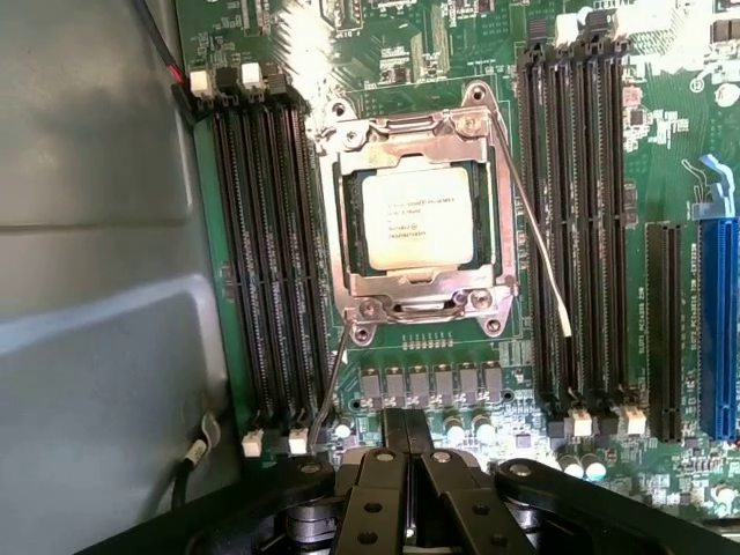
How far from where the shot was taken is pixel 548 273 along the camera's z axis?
181mm

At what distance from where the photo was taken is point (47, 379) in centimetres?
11.4

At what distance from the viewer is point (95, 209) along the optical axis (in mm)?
132

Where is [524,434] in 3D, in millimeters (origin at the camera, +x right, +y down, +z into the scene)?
(67, 66, 197)

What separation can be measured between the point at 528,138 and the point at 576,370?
9.6 centimetres

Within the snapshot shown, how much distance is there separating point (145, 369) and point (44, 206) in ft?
0.213

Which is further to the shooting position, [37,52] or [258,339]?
[258,339]

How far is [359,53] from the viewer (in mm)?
180

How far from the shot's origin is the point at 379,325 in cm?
19.4

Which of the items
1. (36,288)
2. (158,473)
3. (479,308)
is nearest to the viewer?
(36,288)

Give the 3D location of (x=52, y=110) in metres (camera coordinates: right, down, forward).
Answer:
(-0.084, -0.045, 0.119)

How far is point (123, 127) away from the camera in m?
0.148

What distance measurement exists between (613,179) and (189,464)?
198mm

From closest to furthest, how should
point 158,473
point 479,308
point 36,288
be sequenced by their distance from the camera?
point 36,288
point 158,473
point 479,308

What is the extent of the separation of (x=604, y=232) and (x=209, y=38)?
17.8 cm

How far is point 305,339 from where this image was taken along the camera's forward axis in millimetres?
199

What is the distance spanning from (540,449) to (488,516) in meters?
0.133

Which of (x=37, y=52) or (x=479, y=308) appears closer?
(x=37, y=52)

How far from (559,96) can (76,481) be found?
20.4cm

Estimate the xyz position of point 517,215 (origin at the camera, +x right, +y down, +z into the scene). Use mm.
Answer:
(59, -27, 182)

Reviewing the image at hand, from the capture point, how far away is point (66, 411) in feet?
0.392

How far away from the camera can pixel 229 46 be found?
0.184 m
